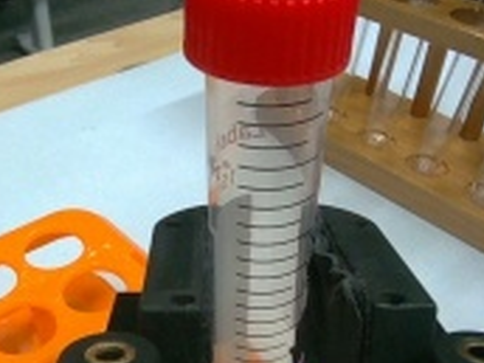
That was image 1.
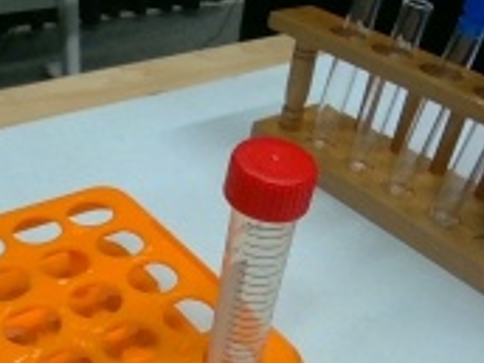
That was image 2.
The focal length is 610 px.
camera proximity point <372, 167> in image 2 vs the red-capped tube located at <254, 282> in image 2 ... red-capped tube located at <254, 282> in image 2
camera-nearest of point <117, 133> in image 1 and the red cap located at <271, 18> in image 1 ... red cap located at <271, 18> in image 1
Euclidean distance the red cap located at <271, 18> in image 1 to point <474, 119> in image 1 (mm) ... 274
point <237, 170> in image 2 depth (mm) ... 142
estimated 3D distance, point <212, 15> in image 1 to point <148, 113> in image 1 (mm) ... 290
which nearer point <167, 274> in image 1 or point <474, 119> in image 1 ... point <167, 274> in image 1
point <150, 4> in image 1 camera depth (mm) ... 2184
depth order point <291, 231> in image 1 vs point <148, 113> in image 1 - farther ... point <148, 113> in image 1
